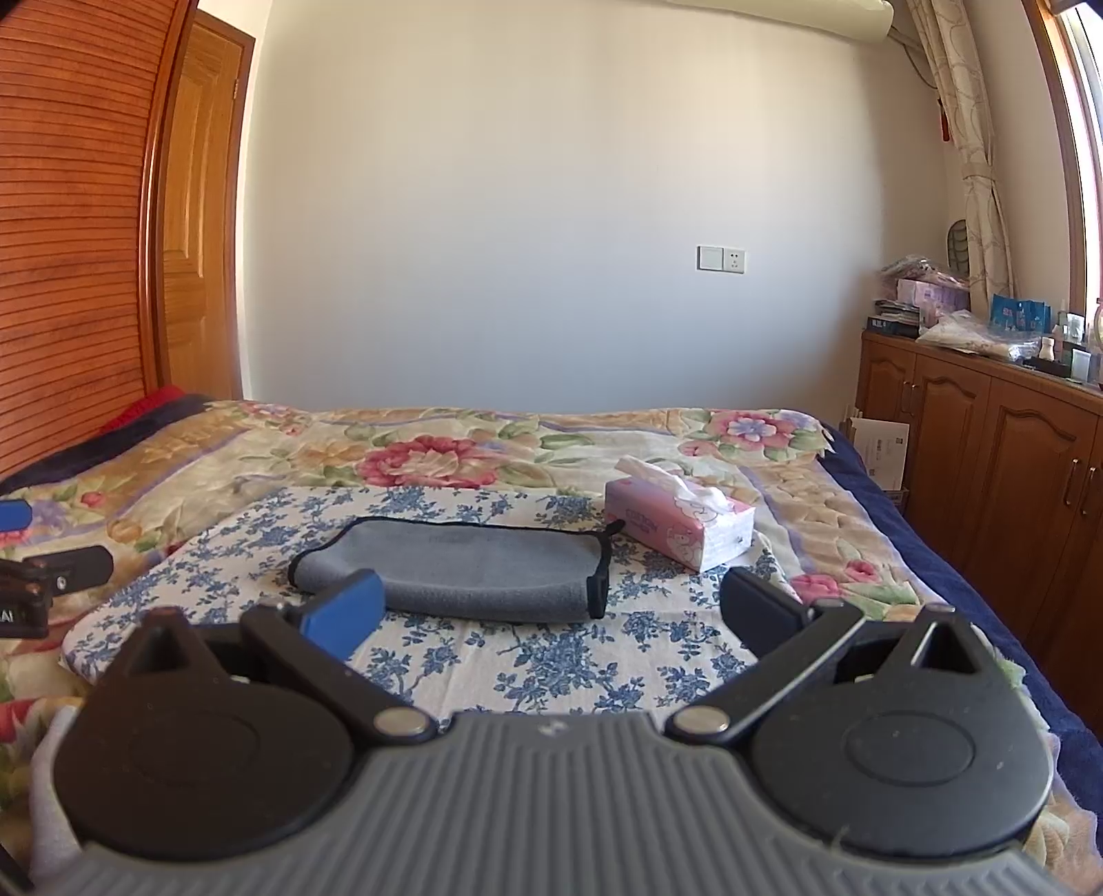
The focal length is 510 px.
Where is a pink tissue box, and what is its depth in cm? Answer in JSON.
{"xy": [691, 533], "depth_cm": 51.1}
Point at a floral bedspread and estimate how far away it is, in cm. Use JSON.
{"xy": [534, 468], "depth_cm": 89.1}
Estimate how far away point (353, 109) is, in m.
1.614
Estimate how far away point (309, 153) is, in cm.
167.9
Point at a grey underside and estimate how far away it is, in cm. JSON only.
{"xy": [491, 573], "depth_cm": 49.4}
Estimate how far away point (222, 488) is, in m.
0.739
